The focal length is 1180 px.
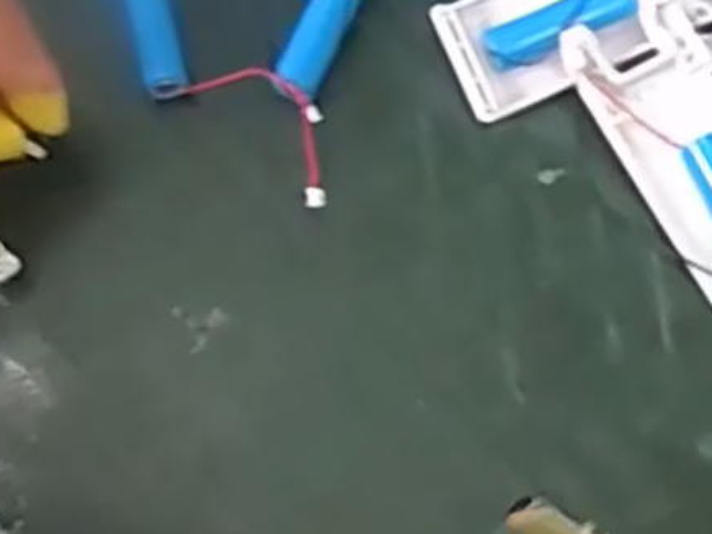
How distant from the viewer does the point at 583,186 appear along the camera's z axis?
371 millimetres

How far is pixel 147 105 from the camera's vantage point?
0.38m

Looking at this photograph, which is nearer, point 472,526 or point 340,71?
point 472,526

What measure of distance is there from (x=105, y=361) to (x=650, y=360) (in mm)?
166

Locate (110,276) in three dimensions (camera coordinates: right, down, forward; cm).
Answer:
(-7.5, 0.3, 36.7)

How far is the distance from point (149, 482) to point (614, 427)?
0.456ft

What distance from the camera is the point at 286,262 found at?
364 millimetres

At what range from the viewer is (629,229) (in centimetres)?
36.6

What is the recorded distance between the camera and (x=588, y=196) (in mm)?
370

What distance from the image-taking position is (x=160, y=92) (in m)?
0.38

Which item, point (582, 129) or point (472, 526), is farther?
point (582, 129)

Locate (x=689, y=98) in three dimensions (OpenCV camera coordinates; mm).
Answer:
(104, -52, 365)

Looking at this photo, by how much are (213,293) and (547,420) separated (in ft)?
0.36

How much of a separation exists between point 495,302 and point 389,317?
3.3cm

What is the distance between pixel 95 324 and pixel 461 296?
0.367 feet

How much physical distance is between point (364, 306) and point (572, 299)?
64 millimetres

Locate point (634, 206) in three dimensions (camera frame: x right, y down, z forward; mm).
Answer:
(88, -19, 369)

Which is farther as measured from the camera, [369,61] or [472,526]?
[369,61]

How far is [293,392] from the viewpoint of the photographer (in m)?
0.35

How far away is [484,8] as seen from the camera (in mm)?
378

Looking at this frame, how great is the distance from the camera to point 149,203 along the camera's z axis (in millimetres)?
373
